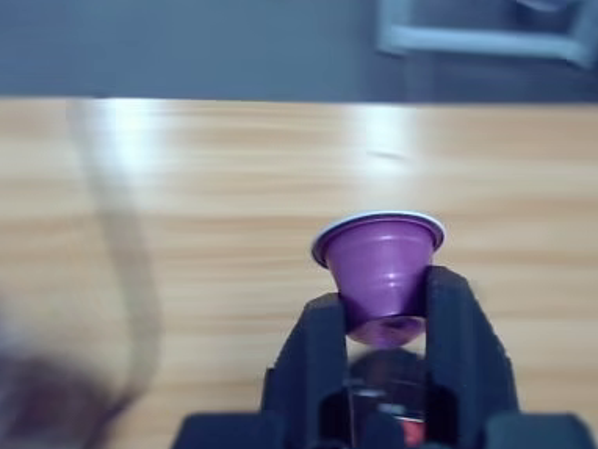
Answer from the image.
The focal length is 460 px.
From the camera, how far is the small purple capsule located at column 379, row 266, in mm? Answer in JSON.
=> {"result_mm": 118}
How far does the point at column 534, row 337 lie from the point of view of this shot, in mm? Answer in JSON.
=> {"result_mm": 398}
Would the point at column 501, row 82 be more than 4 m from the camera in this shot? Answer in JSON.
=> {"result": false}
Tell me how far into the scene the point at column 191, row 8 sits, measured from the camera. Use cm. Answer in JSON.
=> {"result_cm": 198}
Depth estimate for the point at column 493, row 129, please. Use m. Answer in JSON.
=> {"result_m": 0.55}
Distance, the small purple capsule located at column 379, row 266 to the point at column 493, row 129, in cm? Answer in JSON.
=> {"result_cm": 49}
